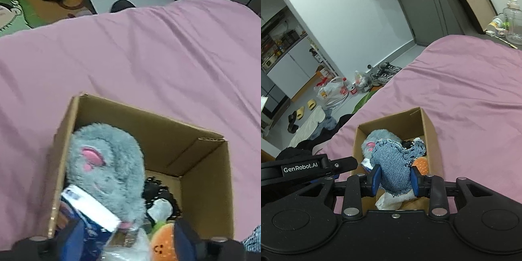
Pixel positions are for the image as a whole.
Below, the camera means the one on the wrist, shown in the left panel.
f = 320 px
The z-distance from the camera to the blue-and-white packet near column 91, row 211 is 0.229 m.
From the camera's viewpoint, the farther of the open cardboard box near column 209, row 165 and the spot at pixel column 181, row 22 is the spot at pixel column 181, row 22.
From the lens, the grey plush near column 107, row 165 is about 0.270 m away.
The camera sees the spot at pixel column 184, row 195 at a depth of 0.341 m.
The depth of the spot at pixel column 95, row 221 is 0.225 m.
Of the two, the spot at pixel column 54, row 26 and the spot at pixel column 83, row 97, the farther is the spot at pixel column 54, row 26.
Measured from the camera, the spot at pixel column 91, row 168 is 0.262 m away.
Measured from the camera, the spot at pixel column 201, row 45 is 0.516 m away.
